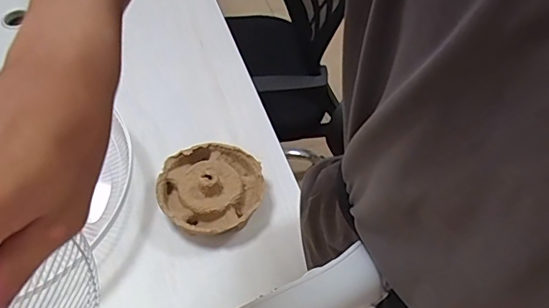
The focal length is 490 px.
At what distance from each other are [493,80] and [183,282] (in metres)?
0.52

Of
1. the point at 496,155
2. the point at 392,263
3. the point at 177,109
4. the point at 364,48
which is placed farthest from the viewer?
the point at 177,109

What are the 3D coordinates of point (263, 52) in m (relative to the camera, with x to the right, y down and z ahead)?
(-0.036, -0.270, 1.343)

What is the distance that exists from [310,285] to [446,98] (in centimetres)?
21.4

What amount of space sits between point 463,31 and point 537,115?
55 millimetres

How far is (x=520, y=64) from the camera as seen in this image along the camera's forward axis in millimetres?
252

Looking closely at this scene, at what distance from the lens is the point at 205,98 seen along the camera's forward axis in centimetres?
100.2

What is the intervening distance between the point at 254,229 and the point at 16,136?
560 millimetres

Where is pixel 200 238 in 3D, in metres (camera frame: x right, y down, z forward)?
(-0.113, 0.126, 0.717)

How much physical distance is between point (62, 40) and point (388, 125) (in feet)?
0.73

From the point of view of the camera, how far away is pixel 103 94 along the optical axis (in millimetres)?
230

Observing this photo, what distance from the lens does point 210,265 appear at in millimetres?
694

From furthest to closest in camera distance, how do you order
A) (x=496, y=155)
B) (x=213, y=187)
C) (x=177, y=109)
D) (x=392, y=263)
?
1. (x=177, y=109)
2. (x=213, y=187)
3. (x=392, y=263)
4. (x=496, y=155)

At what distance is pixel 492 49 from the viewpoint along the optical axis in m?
0.26

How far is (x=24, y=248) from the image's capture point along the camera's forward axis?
0.667ft

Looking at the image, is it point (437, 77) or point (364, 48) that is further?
point (364, 48)

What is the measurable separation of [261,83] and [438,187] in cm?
71.3

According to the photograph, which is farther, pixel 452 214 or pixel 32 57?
pixel 452 214

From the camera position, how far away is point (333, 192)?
1.868 ft

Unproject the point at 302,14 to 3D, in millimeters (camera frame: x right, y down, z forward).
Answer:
(66, -370, 1362)

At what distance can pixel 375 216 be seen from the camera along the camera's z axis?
43.8 centimetres

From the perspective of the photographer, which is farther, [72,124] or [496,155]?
[496,155]

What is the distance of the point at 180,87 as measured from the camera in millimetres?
978
